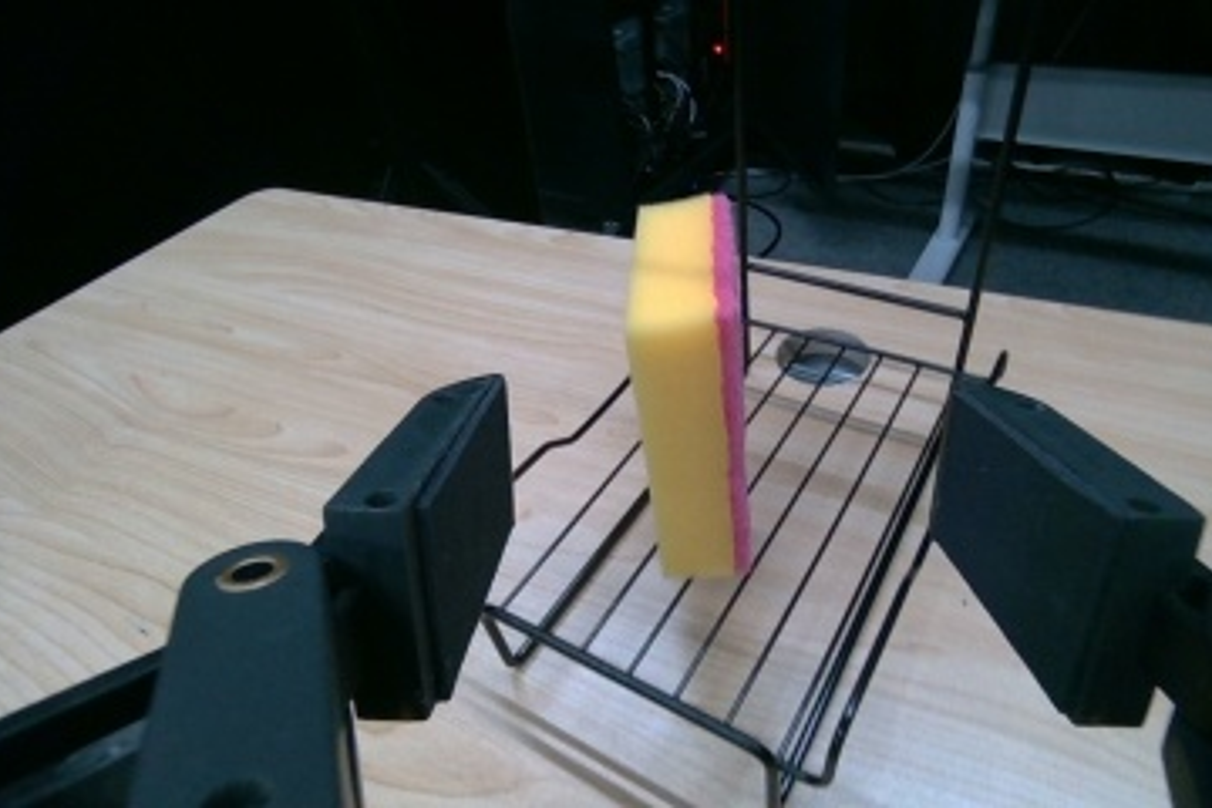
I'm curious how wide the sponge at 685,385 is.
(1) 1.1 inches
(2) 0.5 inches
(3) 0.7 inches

1

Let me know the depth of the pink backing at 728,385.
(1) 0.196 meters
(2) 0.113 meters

1

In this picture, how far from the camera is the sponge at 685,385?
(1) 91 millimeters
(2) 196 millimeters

2

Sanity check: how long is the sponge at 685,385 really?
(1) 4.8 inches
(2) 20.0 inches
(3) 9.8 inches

1

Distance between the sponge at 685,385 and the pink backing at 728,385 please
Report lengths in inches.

0.5 inches.

